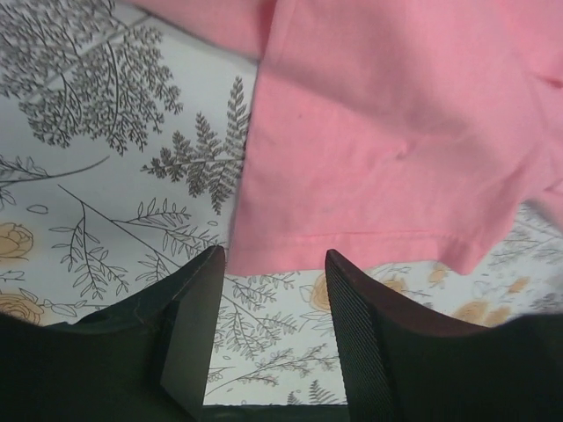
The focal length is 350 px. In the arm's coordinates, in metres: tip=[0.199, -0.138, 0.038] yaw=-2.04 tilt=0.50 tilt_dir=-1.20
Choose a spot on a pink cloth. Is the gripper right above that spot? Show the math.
Pink cloth: pixel (407, 123)
Spot straight below the gripper: (252, 224)
Gap right in the picture ≈ 0.074 m
Gap up in the picture ≈ 0.046 m
Picture right, in the arm's axes = (cos(yaw), sin(yaw)) = (cos(-2.04), sin(-2.04)) = (-0.452, -0.892)
Picture up, in the arm's axes = (-sin(yaw), cos(yaw)) = (0.892, -0.452)
Move = gap right × picture right + gap up × picture up = 0.074 × (-0.452, -0.892) + 0.046 × (0.892, -0.452) = (0.008, -0.087) m
Target = tip + move = (0.199, -0.138) + (0.008, -0.087) = (0.207, -0.225) m
Distance to move = √(0.008² + (-0.087)²) = 0.087 m
Lined up (within 0.02 m)? 0.087 ≥ 0.02, so no
